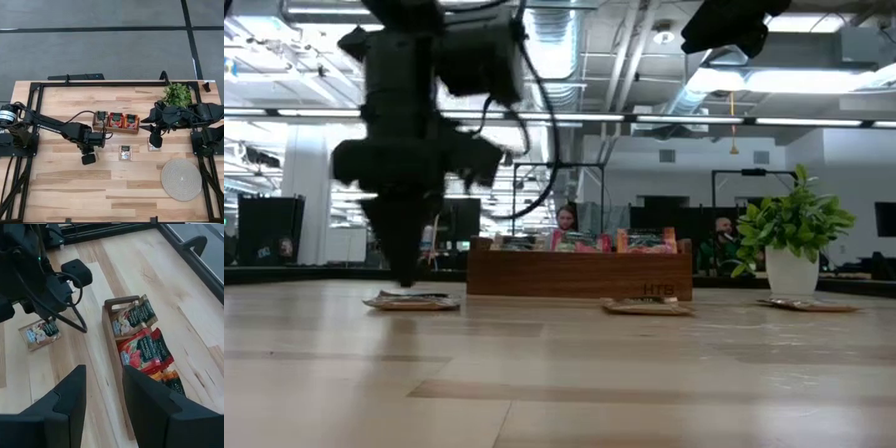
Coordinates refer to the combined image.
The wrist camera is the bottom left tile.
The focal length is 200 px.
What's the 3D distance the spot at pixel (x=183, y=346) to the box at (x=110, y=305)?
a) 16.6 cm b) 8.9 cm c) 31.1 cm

a

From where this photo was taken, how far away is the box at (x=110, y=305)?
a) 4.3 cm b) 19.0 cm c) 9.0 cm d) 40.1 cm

d

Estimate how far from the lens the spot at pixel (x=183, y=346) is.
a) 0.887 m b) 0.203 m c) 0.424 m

c

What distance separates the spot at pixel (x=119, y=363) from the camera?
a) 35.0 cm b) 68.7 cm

a

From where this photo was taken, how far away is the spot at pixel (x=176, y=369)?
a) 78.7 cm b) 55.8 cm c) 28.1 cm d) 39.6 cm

d

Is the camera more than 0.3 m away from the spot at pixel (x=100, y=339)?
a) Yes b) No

a

